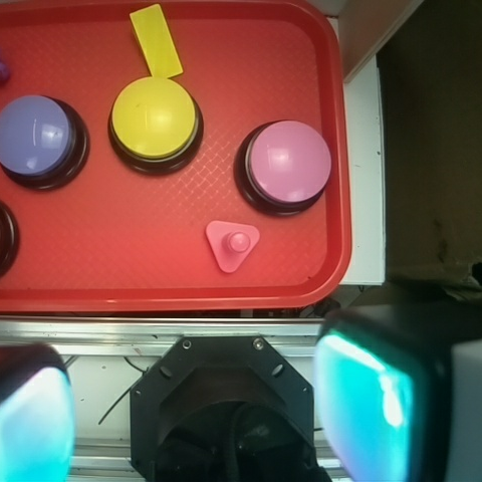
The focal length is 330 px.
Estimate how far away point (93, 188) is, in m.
0.29
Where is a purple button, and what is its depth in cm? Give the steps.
Location: (37, 138)
Edges: (3, 167), (61, 108)
Size in pixels = sqrt((61 - 3)**2 + (167 - 108)**2) = 83 px
Physical size ~ 6.8 cm
Depth = focal length * physical size / size in pixels = 330 * 6.8 / 83 = 27.0 cm
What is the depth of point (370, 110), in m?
0.31
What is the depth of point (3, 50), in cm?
30.3
